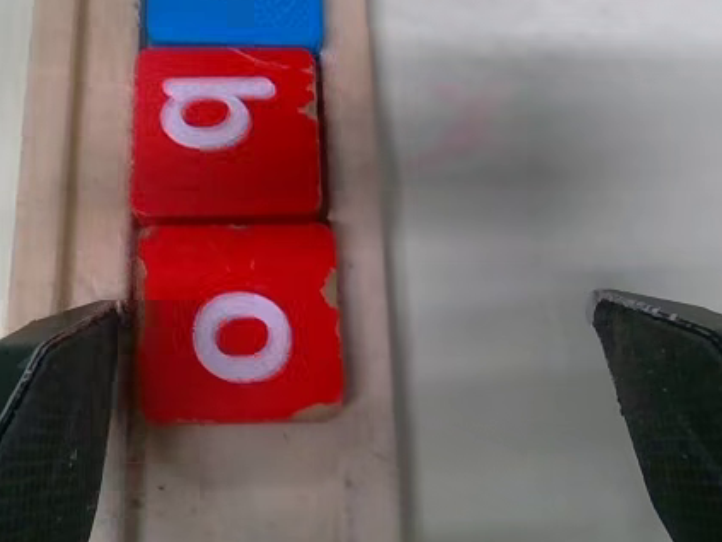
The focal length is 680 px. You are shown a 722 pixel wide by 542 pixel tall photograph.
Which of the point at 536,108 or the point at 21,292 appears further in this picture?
the point at 536,108

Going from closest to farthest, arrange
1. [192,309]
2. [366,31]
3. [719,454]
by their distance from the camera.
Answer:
1. [719,454]
2. [192,309]
3. [366,31]

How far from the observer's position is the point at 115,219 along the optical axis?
0.364ft

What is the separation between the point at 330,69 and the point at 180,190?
0.124ft

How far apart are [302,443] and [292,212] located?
0.037 meters

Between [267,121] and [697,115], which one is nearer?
[267,121]

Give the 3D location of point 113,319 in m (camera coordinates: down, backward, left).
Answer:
(0.007, -0.096, 0.036)

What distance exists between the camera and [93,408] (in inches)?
3.21

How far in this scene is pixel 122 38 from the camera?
11.9 centimetres

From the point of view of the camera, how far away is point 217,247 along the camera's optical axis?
0.339ft

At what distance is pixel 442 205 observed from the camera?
0.124 metres

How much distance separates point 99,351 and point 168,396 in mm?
15

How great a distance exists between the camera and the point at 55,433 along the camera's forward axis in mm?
71

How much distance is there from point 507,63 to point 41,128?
9.0 centimetres

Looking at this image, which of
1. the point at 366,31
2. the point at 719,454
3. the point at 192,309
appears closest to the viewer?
the point at 719,454

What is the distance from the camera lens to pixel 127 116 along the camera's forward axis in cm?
11.5

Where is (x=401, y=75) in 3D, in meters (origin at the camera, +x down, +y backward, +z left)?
(-0.038, -0.131, -0.008)

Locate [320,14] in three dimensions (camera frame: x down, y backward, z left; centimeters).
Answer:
(-4.6, -12.1, 0.7)

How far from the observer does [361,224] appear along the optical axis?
0.117m

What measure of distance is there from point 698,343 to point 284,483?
0.061 m

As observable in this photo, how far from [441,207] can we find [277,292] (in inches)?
1.48

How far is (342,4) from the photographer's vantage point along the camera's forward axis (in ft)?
0.419

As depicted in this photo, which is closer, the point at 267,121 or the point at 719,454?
the point at 719,454
